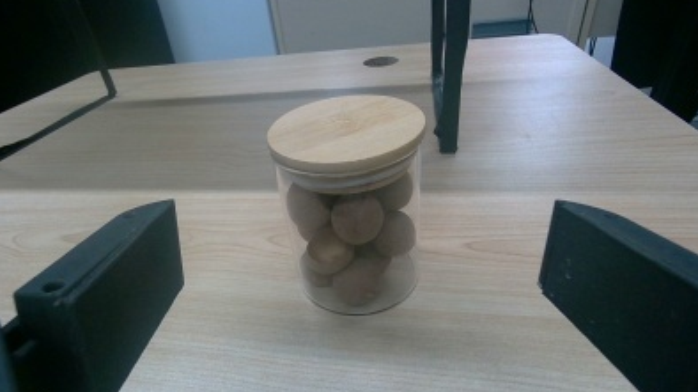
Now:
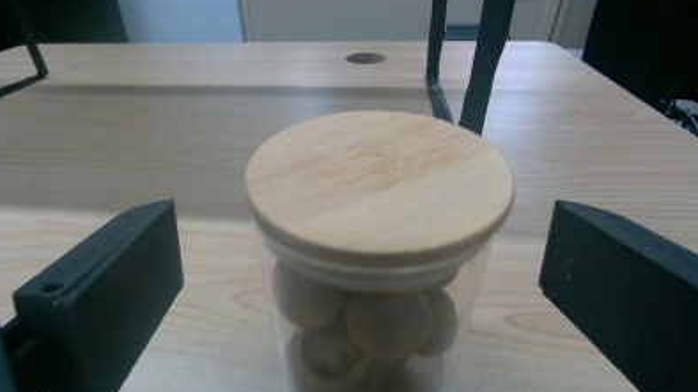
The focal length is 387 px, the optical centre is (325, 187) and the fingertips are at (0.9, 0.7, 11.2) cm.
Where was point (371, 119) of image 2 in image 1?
[349, 101]
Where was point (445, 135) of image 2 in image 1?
[392, 106]
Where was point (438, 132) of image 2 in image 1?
[389, 104]
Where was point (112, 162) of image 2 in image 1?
[173, 155]
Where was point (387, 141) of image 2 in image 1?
[355, 111]
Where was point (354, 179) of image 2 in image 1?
[330, 132]
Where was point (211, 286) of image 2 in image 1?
[251, 232]
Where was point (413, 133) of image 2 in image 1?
[373, 106]
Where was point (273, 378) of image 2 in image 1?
[294, 283]
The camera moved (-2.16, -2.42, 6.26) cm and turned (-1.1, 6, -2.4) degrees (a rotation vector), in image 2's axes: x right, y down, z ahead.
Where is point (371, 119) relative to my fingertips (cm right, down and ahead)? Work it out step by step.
Match in image 1: (349, 101)
Lens distortion: small
Without the rotation = (349, 101) rotated by (1.1, -6, 2.4) degrees = (312, 94)
Disparity in x = 312 - 371 = -59 px
Pixels from centre = 312 - 325 = -13 px
Depth = (focal length × move right - pixels from centre × move ahead) / disparity = (387 × (-2.16) - (-13) × 6.26) / (-59) = (-835.92 - (-81.38)) / (-59) = -754.54 / (-59) = 12.8 cm
Right of the camera = (x - centre x) × depth / focal length = (371 - 325) × 12.8 / 387 = 1.5 cm
Down from the camera = (y - centre y) × depth / focal length = (119 - 187) × 12.8 / 387 = -2.2 cm
Offset = (right, down, depth) - fingertips = (1.5, -2.2, 12.8) - (0.9, 0.7, 11.2) = (0.6, -2.9, 1.6) cm
Between the fingers? no
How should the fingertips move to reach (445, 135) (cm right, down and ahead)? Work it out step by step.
Match in image 1: (392, 106)
Lens distortion: small
Without the rotation = (392, 106) rotated by (1.1, -6, 2.4) degrees = (354, 101)
Disparity in x = 354 - 445 = -91 px
Pixels from centre = 354 - 325 = 29 px
Depth = (focal length × move right - pixels from centre × move ahead) / disparity = (387 × (-2.16) - 29 × 6.26) / (-91) = (-835.92 - 181.54) / (-91) = -1017.46 / (-91) = 11.2 cm
Right of the camera = (x - centre x) × depth / focal length = (445 - 325) × 11.2 / 387 = 3.5 cm
Down from the camera = (y - centre y) × depth / focal length = (135 - 187) × 11.2 / 387 = -1.5 cm
Offset = (right, down, depth) - fingertips = (3.5, -1.5, 11.2) - (0.9, 0.7, 11.2) = (2.6, -2.2, 0.0) cm
Between the fingers? no
